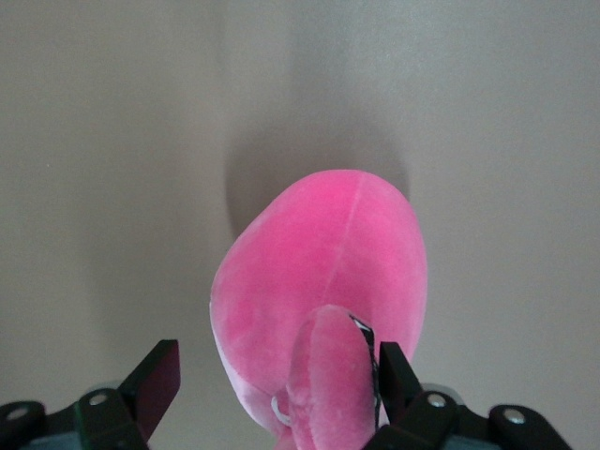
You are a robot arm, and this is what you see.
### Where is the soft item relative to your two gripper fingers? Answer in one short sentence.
It is between your two fingers, right next to the right one.

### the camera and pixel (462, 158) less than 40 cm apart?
yes

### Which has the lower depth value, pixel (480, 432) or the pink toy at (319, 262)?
pixel (480, 432)

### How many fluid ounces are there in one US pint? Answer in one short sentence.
There are 16 US fluid ounces in one US pint.

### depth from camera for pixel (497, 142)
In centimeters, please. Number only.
26.3

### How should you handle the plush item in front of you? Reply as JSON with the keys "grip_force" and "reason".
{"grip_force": "gentle", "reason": "it looks soft and squeezable"}

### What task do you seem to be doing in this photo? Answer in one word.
Grasping

